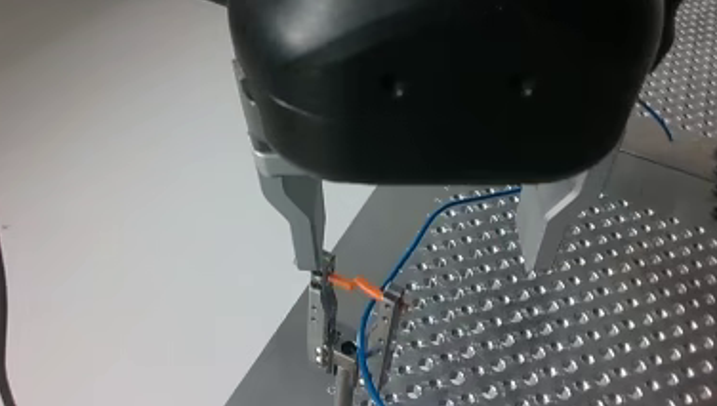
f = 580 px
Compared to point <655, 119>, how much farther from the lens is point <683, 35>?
Around 5.0 inches.
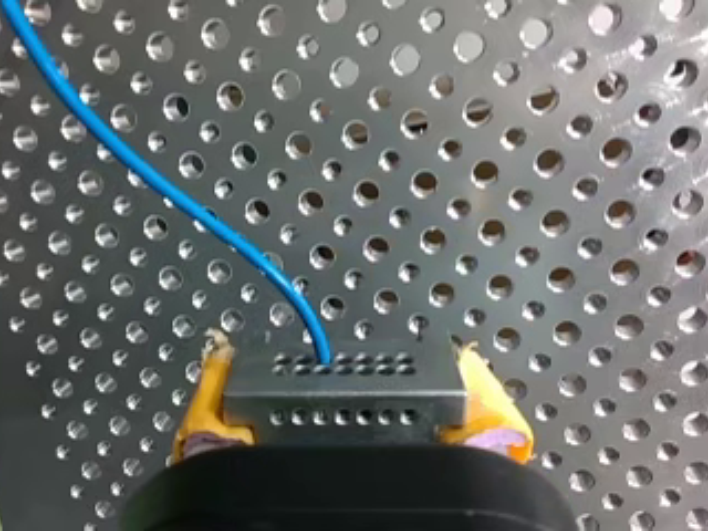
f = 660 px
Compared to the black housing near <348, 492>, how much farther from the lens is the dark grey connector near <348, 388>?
Around 1.4 inches.
